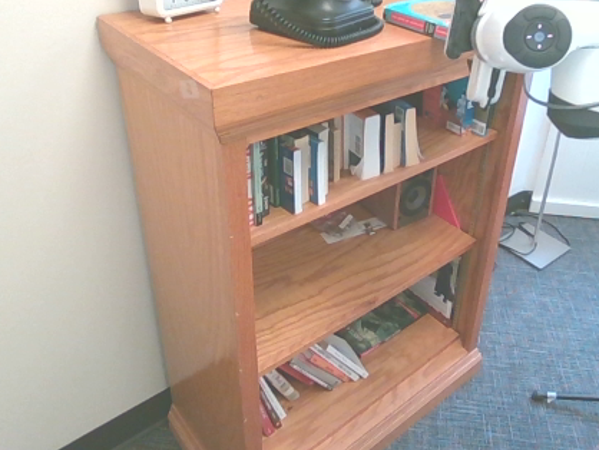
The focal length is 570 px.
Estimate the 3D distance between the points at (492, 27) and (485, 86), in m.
0.152
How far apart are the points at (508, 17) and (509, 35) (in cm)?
2.0
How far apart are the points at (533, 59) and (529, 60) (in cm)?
0.5
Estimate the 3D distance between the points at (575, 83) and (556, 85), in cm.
2.7
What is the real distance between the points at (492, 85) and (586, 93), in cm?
15.0
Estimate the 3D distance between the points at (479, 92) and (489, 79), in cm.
2.3
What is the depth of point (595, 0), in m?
0.640
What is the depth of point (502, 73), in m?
0.798
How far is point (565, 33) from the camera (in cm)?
60.9
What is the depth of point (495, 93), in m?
0.804
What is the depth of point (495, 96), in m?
0.807
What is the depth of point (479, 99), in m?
0.817
